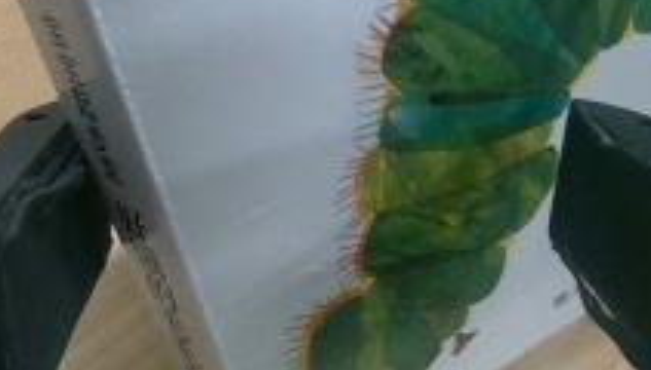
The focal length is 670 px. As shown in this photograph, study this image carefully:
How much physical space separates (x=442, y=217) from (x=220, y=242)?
0.04 m

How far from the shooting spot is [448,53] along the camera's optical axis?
3.30 inches

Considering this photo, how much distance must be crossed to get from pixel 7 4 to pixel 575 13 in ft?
0.47

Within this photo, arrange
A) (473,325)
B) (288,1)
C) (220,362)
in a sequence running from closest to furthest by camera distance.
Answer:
(288,1)
(220,362)
(473,325)

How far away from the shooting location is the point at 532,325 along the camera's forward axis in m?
0.14

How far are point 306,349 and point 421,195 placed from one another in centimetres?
2.8

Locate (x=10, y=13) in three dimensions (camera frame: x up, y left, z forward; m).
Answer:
(0.044, 0.082, 0.167)

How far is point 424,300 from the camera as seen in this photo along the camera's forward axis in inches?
4.24

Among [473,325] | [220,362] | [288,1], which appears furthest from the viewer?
[473,325]

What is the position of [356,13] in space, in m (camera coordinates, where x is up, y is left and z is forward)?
(0.019, -0.003, 0.075)

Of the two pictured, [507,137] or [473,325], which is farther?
[473,325]

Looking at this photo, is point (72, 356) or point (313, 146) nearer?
point (313, 146)

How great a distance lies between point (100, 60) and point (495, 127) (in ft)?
0.18

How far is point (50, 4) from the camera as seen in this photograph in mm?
66

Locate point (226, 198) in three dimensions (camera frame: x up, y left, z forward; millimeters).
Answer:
(-2, 12, 78)

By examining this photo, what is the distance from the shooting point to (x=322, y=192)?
0.09 meters

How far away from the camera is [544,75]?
3.72 inches

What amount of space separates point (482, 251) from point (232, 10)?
6.1 cm

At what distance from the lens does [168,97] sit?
0.07 meters

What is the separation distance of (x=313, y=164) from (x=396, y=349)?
0.141ft

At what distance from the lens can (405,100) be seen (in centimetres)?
8.5

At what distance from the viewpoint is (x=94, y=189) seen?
3.46 inches

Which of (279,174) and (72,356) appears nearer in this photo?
(279,174)
